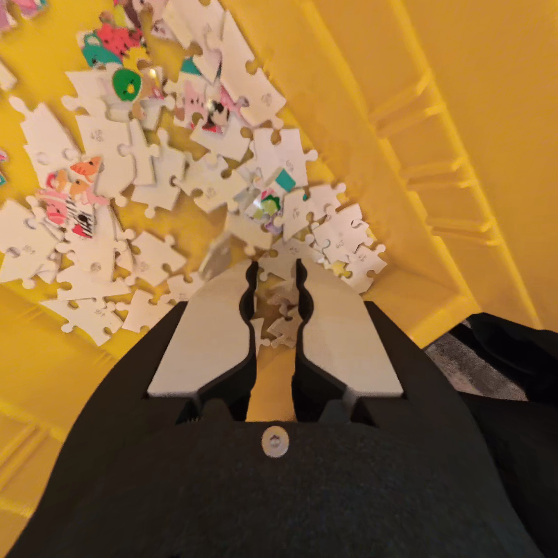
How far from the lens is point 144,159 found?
0.375 feet

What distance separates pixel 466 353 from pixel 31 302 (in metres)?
1.342

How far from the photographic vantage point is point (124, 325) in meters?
0.147

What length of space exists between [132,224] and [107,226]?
0.038ft

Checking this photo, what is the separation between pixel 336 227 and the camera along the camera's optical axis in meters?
0.140

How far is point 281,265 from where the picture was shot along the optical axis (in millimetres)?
144

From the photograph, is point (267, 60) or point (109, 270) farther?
point (109, 270)

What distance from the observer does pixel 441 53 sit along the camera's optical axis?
5.2cm

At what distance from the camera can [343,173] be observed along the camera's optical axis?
12.3cm

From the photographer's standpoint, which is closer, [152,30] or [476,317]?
[152,30]

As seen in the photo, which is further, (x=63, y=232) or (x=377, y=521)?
(x=63, y=232)

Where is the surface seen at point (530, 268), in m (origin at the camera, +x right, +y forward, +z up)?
(0.078, 0.073, 0.003)

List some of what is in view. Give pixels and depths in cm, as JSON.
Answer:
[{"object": "yellow bin", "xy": [377, 126], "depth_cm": 8.1}]

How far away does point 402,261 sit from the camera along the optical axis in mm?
141

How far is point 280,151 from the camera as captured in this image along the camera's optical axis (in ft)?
0.398

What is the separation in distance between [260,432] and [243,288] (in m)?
0.059

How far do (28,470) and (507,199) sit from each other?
20.1cm

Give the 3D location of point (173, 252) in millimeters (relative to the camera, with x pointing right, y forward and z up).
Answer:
(-60, 134, 15)
